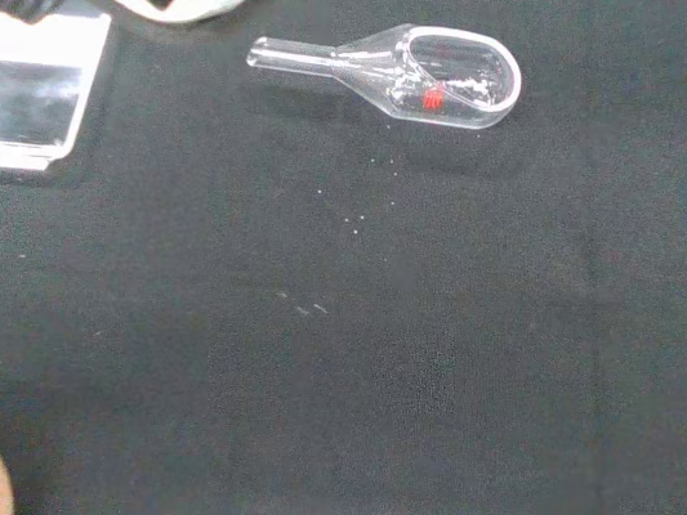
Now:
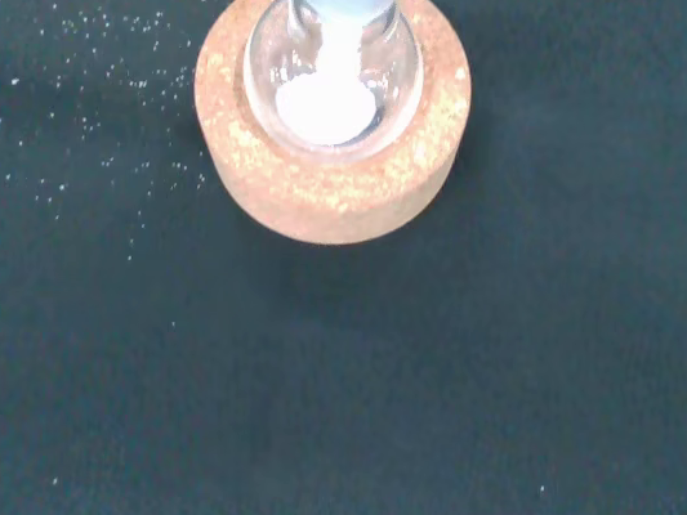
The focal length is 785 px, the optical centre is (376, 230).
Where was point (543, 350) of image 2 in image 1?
out of view
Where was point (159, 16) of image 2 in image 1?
out of view
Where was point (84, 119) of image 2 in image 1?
out of view
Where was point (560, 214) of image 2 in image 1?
out of view
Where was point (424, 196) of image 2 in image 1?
out of view
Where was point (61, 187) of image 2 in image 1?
out of view
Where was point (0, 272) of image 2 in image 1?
out of view
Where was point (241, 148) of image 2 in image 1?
out of view
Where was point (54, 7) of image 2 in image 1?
out of view
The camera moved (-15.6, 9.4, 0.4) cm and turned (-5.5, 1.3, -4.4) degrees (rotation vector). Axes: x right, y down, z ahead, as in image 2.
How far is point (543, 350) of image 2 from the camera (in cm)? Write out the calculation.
Match in image 1: out of view, so can't triangulate
Depth ≈ 23.1 cm
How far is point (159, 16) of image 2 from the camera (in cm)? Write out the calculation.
Match in image 1: out of view, so can't triangulate
Depth ≈ 26.2 cm
